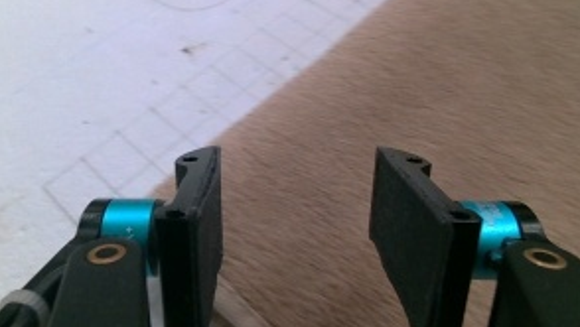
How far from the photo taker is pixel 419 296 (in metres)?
0.084

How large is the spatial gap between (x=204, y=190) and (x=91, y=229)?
0.073 ft

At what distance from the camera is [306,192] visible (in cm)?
18.0

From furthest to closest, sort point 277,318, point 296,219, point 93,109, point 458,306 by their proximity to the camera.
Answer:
point 93,109, point 296,219, point 277,318, point 458,306

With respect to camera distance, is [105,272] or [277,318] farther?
[277,318]

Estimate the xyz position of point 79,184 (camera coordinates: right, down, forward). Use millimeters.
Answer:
(-88, 9, 172)

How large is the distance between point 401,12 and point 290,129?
0.109 metres

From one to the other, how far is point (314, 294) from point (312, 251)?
0.67 inches

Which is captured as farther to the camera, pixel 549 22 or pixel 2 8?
pixel 549 22

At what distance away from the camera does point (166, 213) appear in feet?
0.244

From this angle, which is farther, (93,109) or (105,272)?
(93,109)

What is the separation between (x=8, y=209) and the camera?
0.162 metres

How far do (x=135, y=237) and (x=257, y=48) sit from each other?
170 mm

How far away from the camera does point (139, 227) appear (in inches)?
3.05

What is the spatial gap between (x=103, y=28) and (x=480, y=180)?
204mm

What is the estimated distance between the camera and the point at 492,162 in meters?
0.195

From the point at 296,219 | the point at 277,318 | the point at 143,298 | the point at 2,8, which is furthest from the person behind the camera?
the point at 2,8

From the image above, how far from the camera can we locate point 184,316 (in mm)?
76

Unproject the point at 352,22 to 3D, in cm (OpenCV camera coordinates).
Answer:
(3.5, -8.1, 24.8)

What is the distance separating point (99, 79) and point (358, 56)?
0.133m

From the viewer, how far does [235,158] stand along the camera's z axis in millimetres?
186

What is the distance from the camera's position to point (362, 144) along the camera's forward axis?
0.195 m

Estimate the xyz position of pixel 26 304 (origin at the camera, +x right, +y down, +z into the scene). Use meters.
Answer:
(-0.039, 0.021, 0.060)
